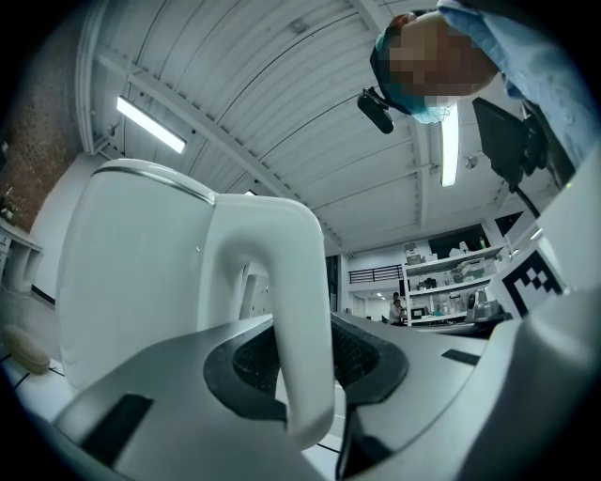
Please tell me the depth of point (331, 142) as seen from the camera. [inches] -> About 57.8 inches.
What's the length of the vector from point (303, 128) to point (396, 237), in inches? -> Approximately 108.1 inches.
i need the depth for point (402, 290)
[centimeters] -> It's 244.2 centimeters away.
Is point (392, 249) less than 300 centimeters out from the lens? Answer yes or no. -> no
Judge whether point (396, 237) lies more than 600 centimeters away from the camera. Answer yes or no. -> no
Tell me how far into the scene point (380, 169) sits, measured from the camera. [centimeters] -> About 167.9 centimeters.
